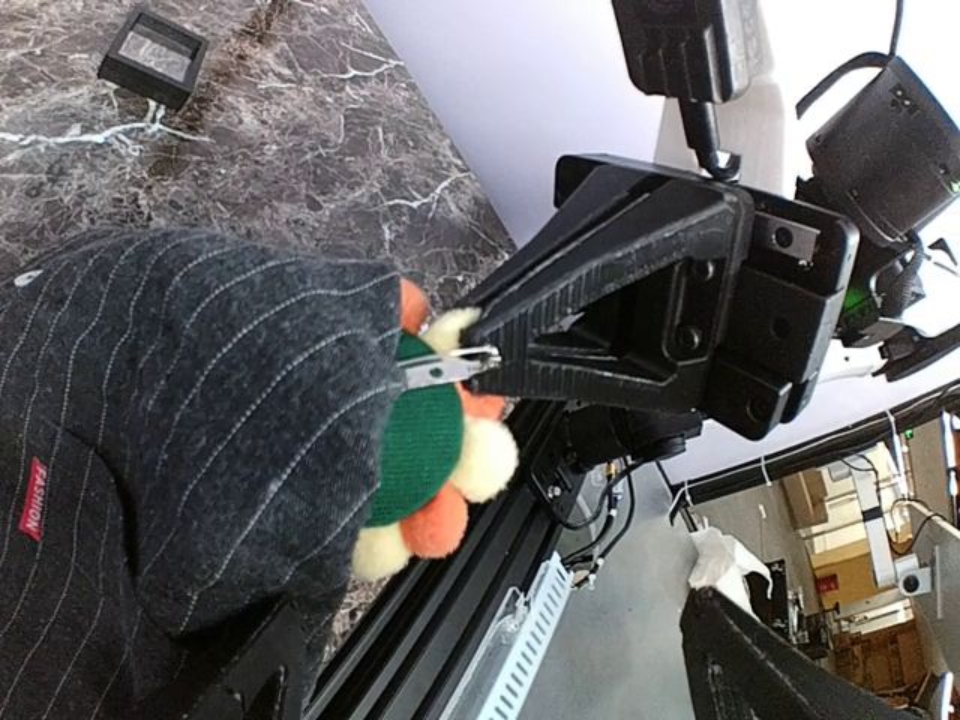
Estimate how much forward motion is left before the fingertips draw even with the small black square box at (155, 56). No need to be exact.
280 millimetres
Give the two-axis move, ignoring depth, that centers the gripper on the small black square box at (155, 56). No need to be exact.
236 millimetres to the left; 172 millimetres up
